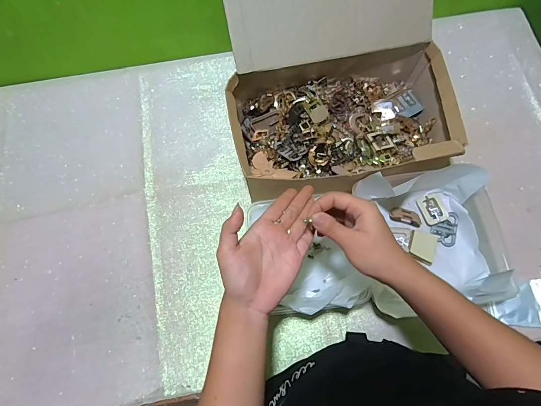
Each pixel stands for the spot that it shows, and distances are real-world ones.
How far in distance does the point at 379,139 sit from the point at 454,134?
110 mm

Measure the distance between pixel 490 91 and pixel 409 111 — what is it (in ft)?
0.564

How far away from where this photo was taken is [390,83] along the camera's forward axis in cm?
64.1

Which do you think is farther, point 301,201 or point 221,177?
point 221,177

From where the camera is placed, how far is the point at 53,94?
662 millimetres

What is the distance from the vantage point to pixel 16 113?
643 millimetres

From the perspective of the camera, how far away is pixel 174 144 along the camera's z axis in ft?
2.031

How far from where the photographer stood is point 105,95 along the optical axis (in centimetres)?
65.8

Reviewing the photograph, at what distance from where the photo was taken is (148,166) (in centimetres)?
60.5

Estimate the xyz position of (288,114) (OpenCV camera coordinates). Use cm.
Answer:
(3.0, -15.1, 57.4)

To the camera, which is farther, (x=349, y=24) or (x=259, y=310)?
(x=349, y=24)

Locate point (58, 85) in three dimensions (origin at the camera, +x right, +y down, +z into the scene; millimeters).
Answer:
(-418, -231, 668)

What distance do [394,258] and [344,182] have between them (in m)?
0.197

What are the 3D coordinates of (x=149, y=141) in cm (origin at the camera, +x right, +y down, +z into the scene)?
(-22.3, -11.4, 62.2)

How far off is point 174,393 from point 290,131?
1.437 ft

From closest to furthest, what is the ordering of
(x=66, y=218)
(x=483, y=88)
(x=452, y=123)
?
(x=452, y=123), (x=66, y=218), (x=483, y=88)

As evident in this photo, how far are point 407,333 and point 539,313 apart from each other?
0.201 metres

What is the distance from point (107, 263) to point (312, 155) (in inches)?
14.87

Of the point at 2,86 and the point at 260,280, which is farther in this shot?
the point at 2,86

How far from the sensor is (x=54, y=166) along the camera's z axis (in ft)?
1.997

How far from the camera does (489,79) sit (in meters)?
0.641

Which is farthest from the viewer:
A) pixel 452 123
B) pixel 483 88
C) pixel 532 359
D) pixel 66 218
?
pixel 483 88

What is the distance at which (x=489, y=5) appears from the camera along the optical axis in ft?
2.238
